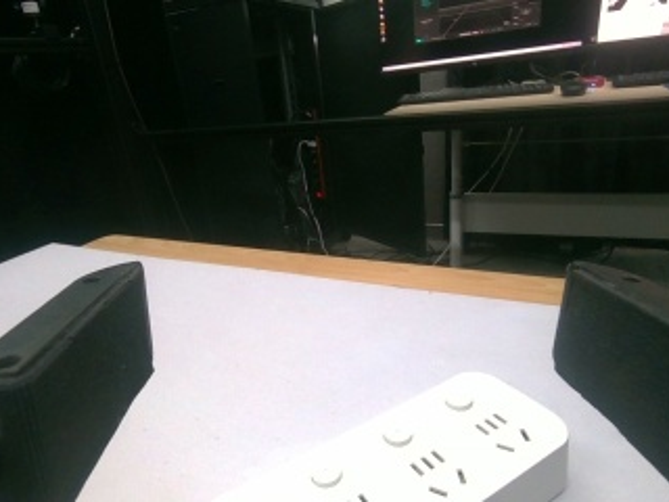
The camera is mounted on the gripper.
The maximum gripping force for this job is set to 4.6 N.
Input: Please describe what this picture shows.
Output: A white power strip lies on a pale tabletop between two dark gripper fingers, with a desk holding monitors and a keyboard in the dim background.
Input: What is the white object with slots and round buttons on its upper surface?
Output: It is a power strip with several sockets and buttons.
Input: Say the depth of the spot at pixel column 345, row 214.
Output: approx. 2.31 metres
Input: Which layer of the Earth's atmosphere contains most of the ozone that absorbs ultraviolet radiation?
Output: The stratosphere contains most of the ozone that absorbs ultraviolet radiation.
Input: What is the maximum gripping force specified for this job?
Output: 4.6 N
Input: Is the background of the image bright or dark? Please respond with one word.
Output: Dark
